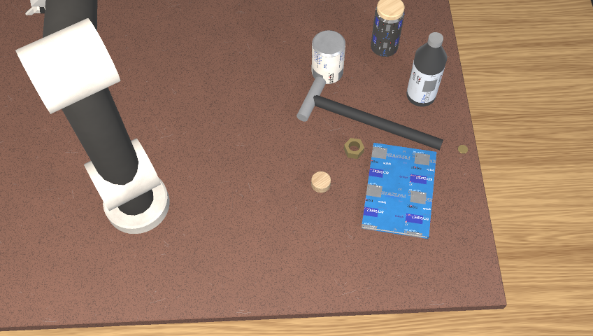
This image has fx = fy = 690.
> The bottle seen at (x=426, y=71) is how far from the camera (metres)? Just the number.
1.45
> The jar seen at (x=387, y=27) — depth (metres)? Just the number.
1.53
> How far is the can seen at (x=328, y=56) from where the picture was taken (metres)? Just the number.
1.50
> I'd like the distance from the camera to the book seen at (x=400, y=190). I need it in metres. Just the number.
1.45
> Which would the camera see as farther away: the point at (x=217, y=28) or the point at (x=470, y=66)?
point at (x=470, y=66)
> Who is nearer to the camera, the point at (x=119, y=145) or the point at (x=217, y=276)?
point at (x=119, y=145)
